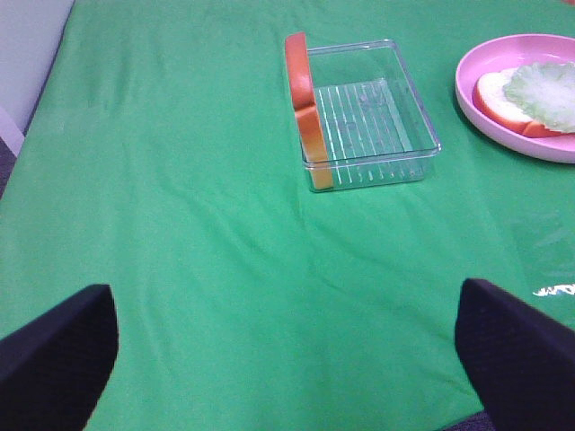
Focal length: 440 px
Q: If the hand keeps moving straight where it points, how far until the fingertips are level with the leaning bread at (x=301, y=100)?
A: Roughly 281 mm
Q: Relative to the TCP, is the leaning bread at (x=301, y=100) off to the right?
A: Yes
